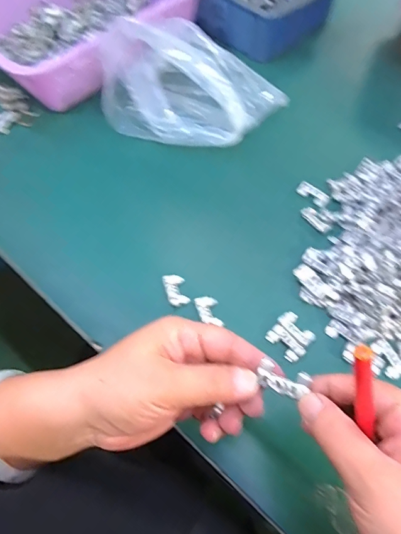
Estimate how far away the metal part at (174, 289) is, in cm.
36.7
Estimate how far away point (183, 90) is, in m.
0.420
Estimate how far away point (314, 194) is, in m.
0.421
